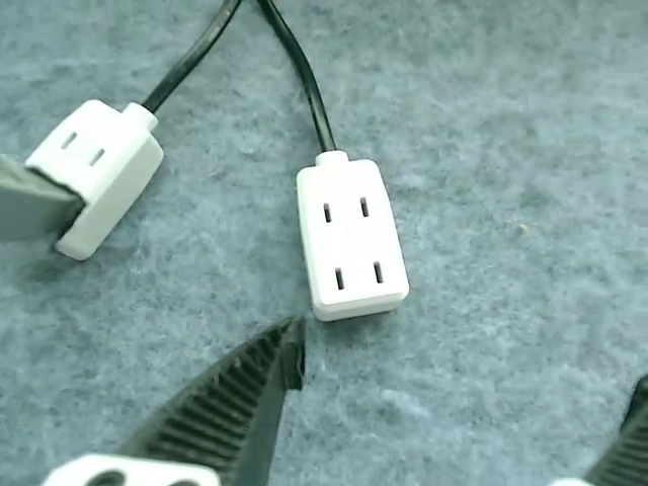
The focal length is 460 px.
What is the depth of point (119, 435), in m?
0.140
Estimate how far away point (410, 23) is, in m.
0.197
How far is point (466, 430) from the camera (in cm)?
14.3
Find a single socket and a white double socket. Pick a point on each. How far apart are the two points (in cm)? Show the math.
Single socket: at (97, 172), depth ≈ 14.8 cm
White double socket: at (351, 238), depth ≈ 14.2 cm
Difference in the image plane ≈ 8.4 cm
Depth difference = 14.8 - 14.2 = 0.6 cm
Straight-line distance = sqrt(difference in the image plane^2 + depth difference^2) = sqrt(8.4^2 + 0.6^2) = 8.4 cm
